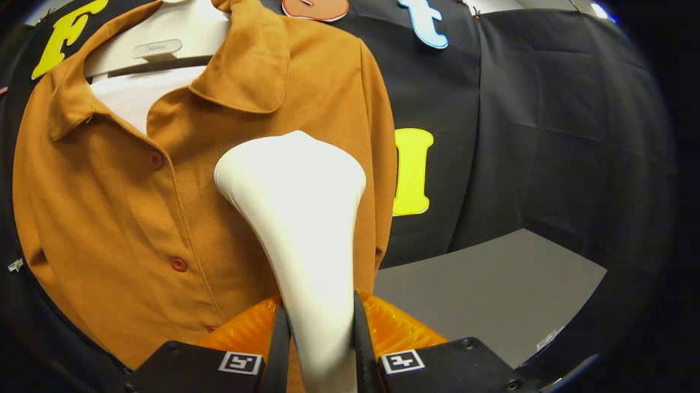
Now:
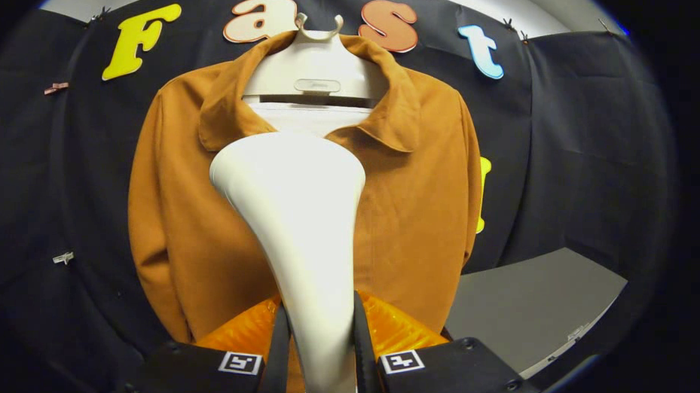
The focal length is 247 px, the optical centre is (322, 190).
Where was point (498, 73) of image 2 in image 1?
[441, 43]
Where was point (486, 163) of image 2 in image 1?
[427, 136]
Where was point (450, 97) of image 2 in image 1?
[345, 44]
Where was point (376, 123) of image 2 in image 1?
[205, 78]
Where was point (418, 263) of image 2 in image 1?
hidden
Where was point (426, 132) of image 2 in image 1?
[298, 87]
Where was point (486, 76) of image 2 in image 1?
[427, 45]
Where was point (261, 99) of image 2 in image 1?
[108, 75]
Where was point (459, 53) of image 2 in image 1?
[396, 21]
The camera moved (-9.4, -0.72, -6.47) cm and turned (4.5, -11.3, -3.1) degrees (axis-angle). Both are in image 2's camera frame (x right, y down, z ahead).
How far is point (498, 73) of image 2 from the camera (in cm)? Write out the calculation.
In image 1: (441, 43)
Lens distortion: too large to triangulate
Estimated depth: about 68.3 cm
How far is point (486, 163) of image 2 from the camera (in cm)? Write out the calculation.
In image 1: (427, 136)
Lens distortion: too large to triangulate
Estimated depth: about 75.1 cm
